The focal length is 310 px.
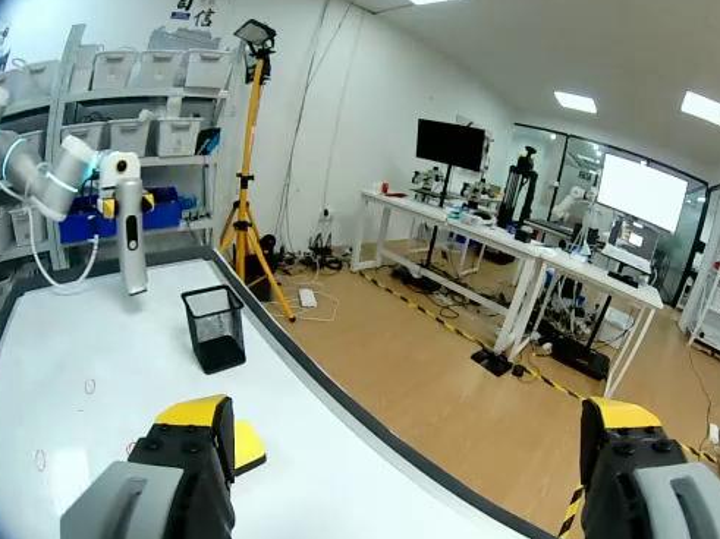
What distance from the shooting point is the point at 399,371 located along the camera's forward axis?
1.63m

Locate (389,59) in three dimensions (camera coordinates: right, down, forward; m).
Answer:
(0.235, -2.317, 2.833)

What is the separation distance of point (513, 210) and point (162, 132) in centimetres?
379.7

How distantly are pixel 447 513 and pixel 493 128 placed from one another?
5.44 meters

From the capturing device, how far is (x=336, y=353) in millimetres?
1709

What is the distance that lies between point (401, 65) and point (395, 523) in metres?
3.78

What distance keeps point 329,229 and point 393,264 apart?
29.80 inches

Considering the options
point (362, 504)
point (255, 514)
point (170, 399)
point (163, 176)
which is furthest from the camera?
point (163, 176)

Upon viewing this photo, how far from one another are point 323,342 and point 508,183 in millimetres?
3213

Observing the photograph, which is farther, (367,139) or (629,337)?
(367,139)

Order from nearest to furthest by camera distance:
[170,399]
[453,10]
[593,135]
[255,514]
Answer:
1. [255,514]
2. [170,399]
3. [453,10]
4. [593,135]

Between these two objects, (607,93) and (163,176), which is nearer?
(163,176)

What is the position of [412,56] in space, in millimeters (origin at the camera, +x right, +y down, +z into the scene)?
(525, -2528, 2992)

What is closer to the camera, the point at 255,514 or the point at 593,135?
the point at 255,514

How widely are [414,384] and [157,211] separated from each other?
1782 mm

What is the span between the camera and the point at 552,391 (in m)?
1.48

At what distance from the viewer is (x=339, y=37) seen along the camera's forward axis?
238.8 cm

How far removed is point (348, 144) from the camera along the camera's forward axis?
116.21 inches

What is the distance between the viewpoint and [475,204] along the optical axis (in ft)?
8.68

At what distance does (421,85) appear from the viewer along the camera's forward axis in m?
3.25

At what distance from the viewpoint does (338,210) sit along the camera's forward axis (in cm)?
316.3

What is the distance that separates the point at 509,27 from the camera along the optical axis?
212.2cm

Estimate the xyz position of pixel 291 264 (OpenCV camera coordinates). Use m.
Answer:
(-0.631, -0.046, 2.776)
